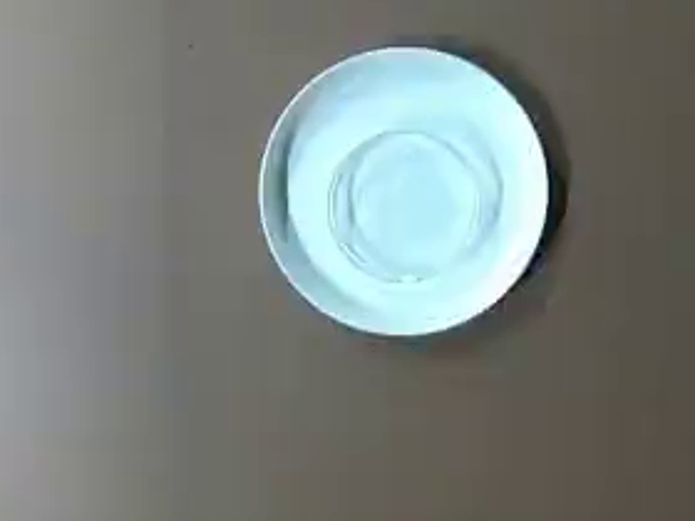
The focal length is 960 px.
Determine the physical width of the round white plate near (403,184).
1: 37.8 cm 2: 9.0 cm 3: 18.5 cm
3

